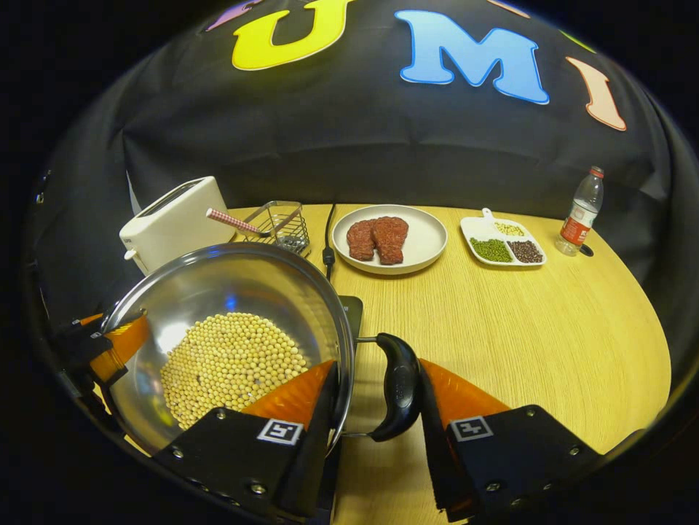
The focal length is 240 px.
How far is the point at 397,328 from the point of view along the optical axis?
0.283 meters

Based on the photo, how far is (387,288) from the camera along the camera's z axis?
0.342 meters

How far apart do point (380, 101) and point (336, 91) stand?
0.097m

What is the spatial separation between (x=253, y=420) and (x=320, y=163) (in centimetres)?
54.8

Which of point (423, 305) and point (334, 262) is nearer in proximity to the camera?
point (423, 305)

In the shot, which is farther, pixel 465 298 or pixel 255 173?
pixel 255 173

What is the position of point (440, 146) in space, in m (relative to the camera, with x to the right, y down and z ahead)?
(0.186, -0.284, 0.415)

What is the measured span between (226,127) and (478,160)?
0.624 meters

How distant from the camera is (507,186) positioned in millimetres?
432

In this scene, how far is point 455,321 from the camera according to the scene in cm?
27.6

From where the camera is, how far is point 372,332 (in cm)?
28.3

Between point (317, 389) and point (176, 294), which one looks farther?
point (176, 294)

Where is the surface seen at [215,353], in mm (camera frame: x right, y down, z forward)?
(-154, 113, 213)

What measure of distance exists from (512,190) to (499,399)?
504 millimetres

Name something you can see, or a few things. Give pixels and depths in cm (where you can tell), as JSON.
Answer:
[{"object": "divided dish", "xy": [502, 243], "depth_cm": 36.9}, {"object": "wire basket", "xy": [279, 223]}, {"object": "steel pot", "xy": [232, 284], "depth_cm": 25.2}, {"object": "black cable", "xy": [328, 233]}, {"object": "wooden table", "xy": [523, 328], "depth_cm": 24.1}, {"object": "bottle", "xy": [579, 211]}]

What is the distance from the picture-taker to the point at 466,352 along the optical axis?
0.237m

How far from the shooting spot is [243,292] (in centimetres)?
25.2

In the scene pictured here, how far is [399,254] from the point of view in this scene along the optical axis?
0.370 meters
